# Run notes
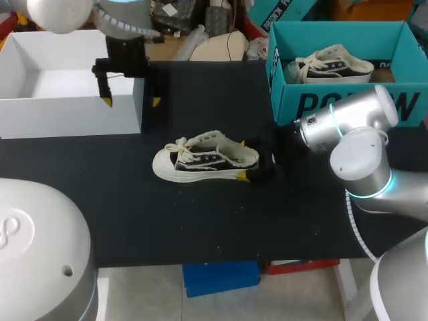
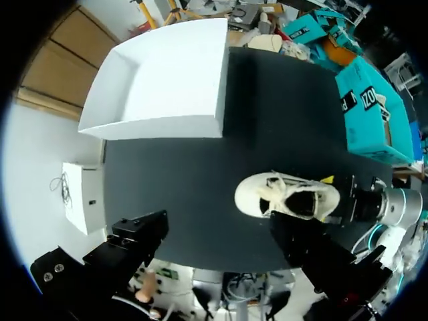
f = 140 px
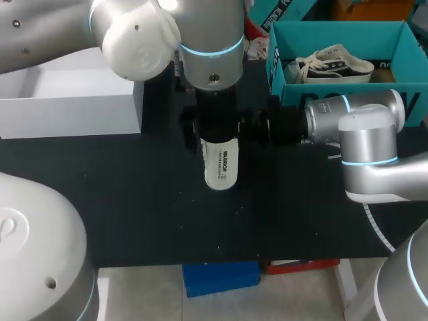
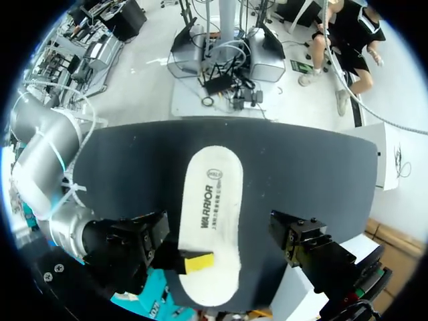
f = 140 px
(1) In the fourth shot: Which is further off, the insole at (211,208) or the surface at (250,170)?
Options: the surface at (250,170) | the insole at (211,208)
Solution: the surface at (250,170)
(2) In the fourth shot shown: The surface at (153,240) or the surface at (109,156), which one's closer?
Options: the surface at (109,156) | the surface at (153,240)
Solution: the surface at (153,240)
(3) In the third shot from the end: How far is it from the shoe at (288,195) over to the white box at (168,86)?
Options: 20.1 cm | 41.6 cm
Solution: 41.6 cm
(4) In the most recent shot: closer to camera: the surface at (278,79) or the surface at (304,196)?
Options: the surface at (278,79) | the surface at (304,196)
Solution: the surface at (304,196)
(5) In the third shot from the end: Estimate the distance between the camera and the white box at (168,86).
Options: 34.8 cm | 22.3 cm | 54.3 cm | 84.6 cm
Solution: 34.8 cm
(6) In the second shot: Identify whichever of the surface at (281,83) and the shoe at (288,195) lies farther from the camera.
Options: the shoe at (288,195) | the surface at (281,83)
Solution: the surface at (281,83)
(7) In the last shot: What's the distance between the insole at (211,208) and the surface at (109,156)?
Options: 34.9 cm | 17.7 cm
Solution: 34.9 cm
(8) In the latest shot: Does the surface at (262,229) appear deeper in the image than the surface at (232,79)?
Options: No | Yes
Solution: No
